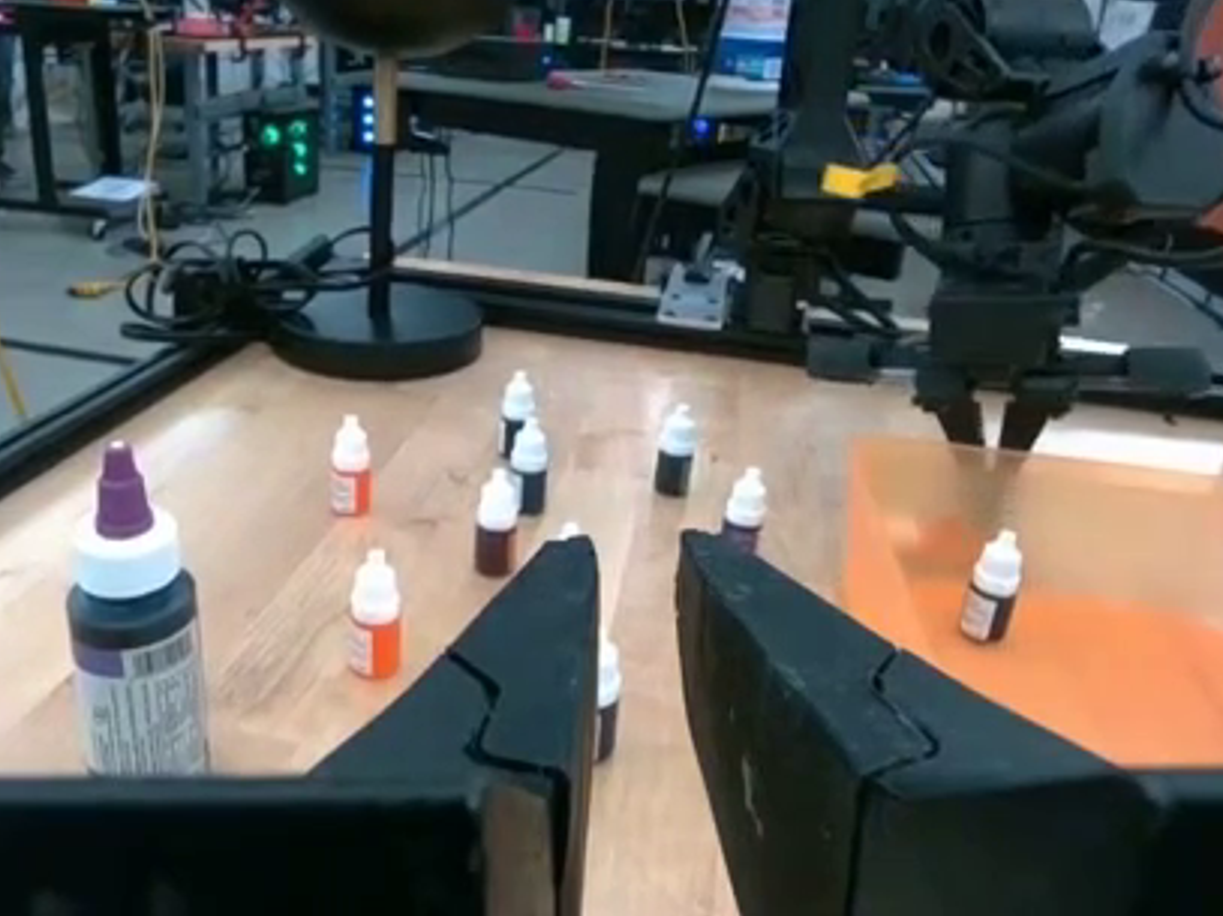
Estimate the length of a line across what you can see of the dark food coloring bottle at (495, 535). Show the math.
Actual span ≈ 4.7 cm
Edges: (495, 473), (495, 575)
Apparent span = 575 - 473 = 102 px
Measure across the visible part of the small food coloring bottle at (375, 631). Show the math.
Actual span ≈ 4.7 cm
Edges: (375, 551), (375, 677)
Apparent span = 677 - 551 = 126 px
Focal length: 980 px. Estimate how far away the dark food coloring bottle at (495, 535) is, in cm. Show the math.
Depth = focal length * actual span / apparent span = 980 * 4.7 / 102 = 45.2 cm
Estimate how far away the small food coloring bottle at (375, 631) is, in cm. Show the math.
Depth = focal length * actual span / apparent span = 980 * 4.7 / 126 = 36.6 cm
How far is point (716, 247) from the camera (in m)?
0.745
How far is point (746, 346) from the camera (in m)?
0.740
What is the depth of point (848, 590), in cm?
39.8
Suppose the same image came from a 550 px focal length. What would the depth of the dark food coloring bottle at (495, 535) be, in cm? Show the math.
Depth = focal length * actual span / apparent span = 550 * 4.7 / 102 = 25.3 cm
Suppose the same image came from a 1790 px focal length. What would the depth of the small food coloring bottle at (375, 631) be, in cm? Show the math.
Depth = focal length * actual span / apparent span = 1790 * 4.7 / 126 = 66.8 cm
